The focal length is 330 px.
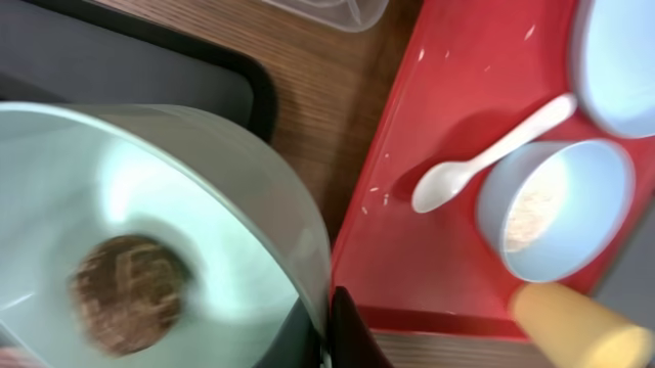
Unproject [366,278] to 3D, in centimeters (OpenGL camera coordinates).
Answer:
(3.3, -7.8, -27.9)

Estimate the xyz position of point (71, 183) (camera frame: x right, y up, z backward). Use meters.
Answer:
(-0.088, 0.001, -0.113)

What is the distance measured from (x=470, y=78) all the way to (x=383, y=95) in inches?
2.71

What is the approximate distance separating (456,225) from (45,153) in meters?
0.277

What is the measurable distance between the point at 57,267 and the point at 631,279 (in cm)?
49.3

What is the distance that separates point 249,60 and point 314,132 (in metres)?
0.062

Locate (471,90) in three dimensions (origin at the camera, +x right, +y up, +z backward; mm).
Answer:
(107, 71, -247)

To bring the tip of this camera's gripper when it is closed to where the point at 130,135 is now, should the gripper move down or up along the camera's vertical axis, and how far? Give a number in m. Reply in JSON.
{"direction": "up", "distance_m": 0.044}

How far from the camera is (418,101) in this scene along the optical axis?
0.782ft

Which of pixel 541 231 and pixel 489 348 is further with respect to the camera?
pixel 489 348

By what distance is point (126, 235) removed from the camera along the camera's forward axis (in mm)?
129

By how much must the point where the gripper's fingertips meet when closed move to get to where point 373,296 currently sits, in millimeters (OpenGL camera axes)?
(40, -64, -193)

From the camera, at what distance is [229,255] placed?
13.4cm

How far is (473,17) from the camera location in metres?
0.228

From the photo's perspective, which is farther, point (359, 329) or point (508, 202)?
point (508, 202)

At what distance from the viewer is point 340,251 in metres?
0.261

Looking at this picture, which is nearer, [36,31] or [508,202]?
[36,31]

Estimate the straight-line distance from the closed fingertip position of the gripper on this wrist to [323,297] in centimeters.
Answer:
1.4

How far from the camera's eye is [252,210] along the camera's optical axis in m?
0.074

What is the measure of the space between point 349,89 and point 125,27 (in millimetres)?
134

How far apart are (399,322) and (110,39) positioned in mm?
297

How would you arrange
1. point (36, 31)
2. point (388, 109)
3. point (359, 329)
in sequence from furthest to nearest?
point (388, 109) > point (36, 31) > point (359, 329)

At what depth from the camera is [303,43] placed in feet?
0.678

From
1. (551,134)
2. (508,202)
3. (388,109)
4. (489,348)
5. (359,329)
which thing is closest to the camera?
(359,329)

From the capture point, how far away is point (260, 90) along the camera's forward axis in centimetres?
20.9

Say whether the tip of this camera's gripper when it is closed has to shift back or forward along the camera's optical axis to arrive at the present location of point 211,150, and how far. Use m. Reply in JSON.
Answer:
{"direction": "back", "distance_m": 0.018}

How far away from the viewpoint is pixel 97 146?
0.112 m
